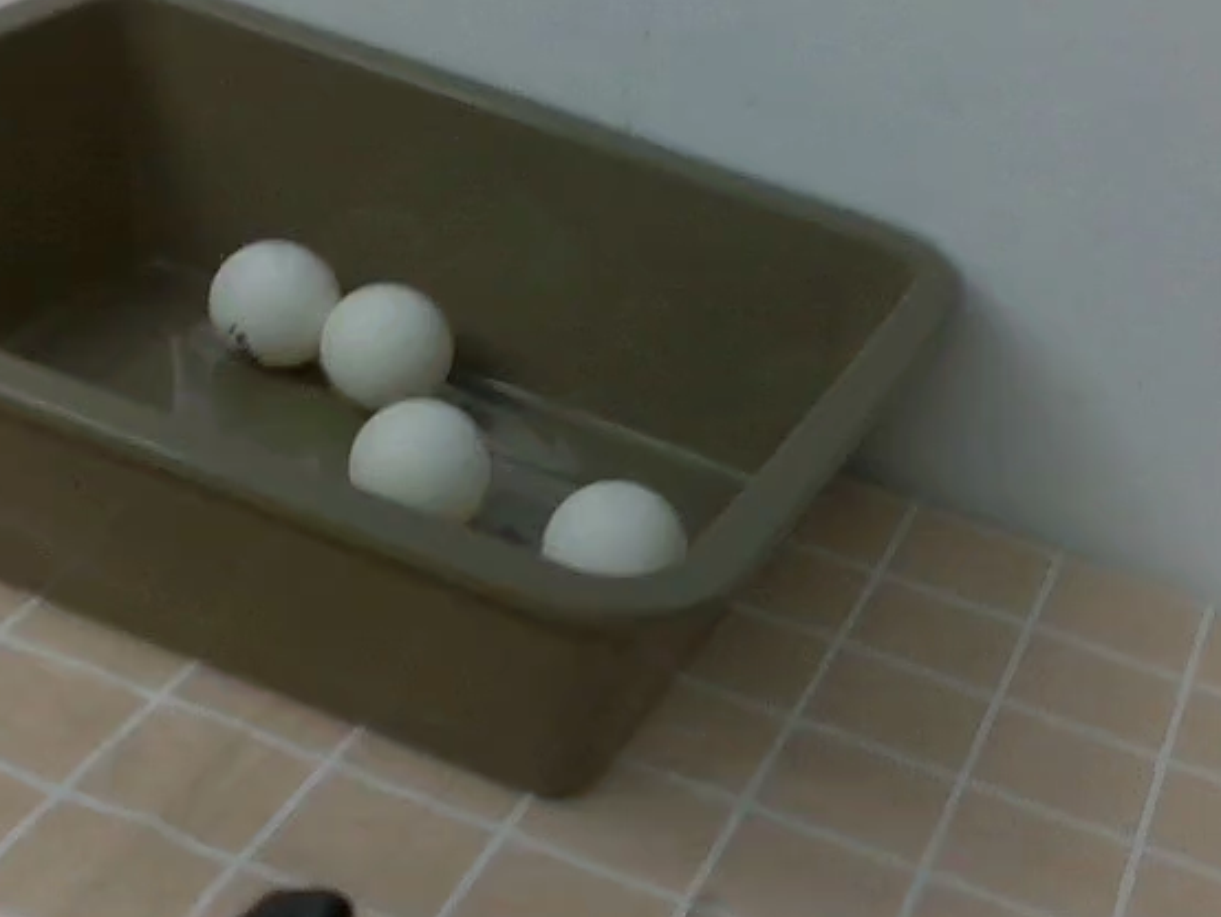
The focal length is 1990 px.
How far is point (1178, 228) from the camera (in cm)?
57.5
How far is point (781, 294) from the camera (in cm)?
61.0
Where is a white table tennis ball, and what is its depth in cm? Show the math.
Pixel: (435, 424)
Edge pixels: (358, 432), (490, 476)
Size in the image = √((490 − 358)² + (476 − 432)²) = 139 px
True size ≈ 3.9 cm
Distance = focal length × true size ÷ size in the image = 1990 × 3.9 ÷ 139 = 55.8 cm
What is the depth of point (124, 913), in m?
0.444
